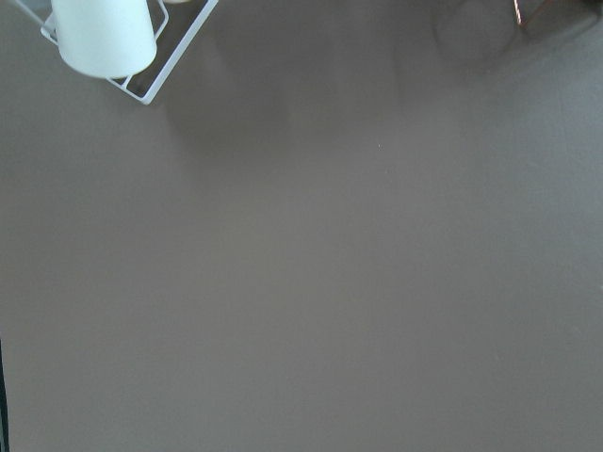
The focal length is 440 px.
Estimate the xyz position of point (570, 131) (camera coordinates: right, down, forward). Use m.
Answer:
(0.232, -0.084, 0.378)

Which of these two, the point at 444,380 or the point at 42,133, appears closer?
the point at 444,380

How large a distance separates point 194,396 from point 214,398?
0.060ft

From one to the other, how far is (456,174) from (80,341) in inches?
14.61

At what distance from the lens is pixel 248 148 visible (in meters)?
0.396

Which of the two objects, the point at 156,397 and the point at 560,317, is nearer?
the point at 560,317

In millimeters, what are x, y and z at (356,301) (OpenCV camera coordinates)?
(48, 64, 382)

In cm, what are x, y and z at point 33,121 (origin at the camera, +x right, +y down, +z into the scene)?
(-25.2, -10.1, 41.0)

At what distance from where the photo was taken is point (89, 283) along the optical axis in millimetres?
404

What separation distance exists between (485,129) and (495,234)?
0.091 meters

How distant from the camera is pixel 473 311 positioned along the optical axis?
374 millimetres

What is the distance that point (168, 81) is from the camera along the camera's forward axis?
1.320 ft

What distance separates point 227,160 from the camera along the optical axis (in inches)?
15.64

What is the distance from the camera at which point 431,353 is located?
376 mm

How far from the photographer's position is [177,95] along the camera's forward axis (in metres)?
0.402

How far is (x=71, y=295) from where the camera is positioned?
0.405 m

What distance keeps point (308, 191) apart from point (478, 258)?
0.157 m

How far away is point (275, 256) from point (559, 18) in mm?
326

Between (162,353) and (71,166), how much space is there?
0.633ft

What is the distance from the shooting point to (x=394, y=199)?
1.258ft

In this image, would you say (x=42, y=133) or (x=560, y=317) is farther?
(x=42, y=133)
